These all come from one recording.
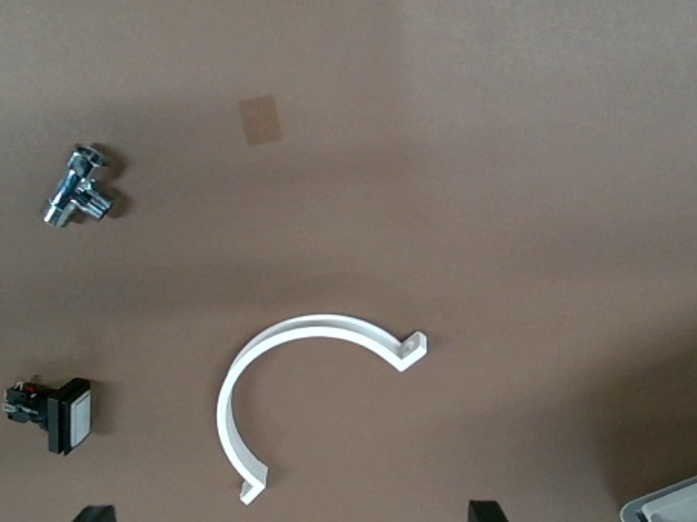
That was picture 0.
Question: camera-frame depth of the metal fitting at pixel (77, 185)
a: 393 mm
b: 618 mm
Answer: a

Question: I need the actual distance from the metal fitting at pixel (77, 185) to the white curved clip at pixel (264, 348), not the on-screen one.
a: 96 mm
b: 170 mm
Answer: b

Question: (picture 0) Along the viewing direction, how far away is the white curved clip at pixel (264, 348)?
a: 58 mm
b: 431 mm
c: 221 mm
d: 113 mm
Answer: b

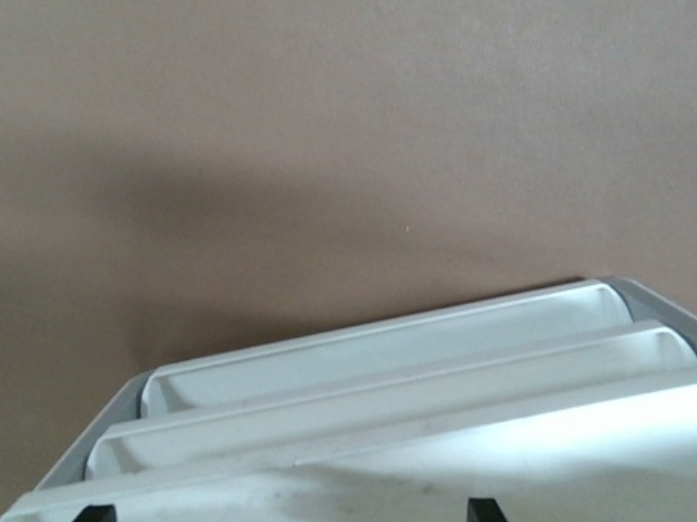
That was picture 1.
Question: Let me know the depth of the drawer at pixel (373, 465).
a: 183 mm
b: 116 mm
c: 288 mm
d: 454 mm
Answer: a

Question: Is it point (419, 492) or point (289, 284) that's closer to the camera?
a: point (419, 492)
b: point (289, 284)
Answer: a

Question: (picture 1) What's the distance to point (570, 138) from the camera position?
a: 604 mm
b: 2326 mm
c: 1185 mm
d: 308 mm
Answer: d

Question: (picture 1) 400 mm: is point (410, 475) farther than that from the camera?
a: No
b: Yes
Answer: a

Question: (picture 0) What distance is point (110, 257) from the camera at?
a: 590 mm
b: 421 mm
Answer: b

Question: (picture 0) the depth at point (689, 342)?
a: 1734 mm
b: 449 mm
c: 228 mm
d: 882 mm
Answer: b

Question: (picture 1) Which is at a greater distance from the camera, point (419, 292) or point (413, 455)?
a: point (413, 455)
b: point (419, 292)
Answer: b

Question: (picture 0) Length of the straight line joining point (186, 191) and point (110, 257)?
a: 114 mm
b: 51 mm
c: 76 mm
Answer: c

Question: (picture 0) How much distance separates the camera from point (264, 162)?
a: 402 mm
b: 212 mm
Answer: a

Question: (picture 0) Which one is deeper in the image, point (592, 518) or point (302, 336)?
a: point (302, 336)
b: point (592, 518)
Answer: b

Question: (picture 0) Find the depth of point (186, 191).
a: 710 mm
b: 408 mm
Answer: b

